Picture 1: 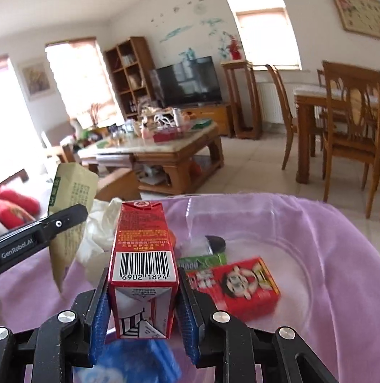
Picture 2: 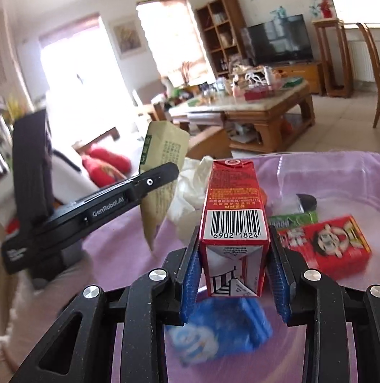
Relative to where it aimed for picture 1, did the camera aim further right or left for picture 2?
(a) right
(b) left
(b) left
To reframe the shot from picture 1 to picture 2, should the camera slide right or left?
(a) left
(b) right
(a) left
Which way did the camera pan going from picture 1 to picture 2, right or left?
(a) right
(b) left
(b) left
